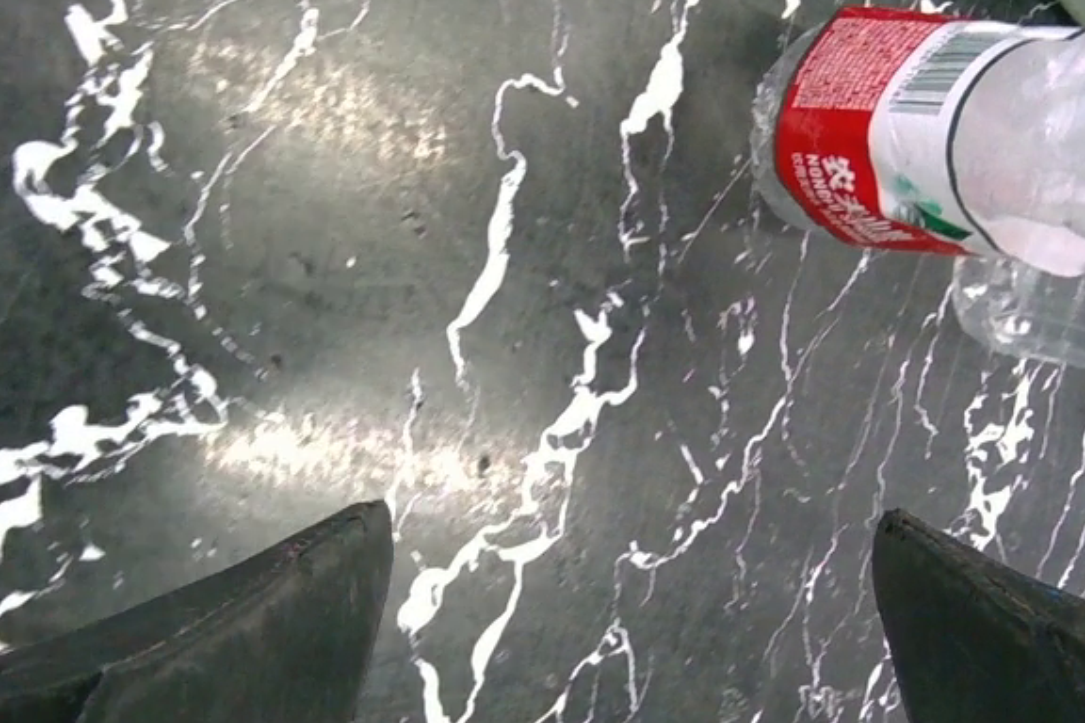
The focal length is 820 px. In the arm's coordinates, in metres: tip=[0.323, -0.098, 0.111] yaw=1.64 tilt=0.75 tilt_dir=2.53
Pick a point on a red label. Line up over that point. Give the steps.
Red label: at (869, 40)
Going straight down, the gripper lands at: (457, 400)
Offset right in the image ~ 0.103 m
Offset up in the image ~ 0.095 m
Image right, in the arm's axes = (cos(yaw), sin(yaw)) = (cos(1.64), sin(1.64)) = (-0.069, 0.998)
Image up, in the arm's axes = (-sin(yaw), cos(yaw)) = (-0.998, -0.069)
Move = offset right * image right + offset up * image up = 0.103 * (-0.069, 0.998) + 0.095 * (-0.998, -0.069) = (-0.102, 0.096) m
New position = tip + move = (0.323, -0.098) + (-0.102, 0.096) = (0.221, -0.002) m
Distance to move = sqrt((-0.102)**2 + 0.096**2) = 0.140 m
Lined up already (within 0.02 m)? 0.140 >= 0.02, so no
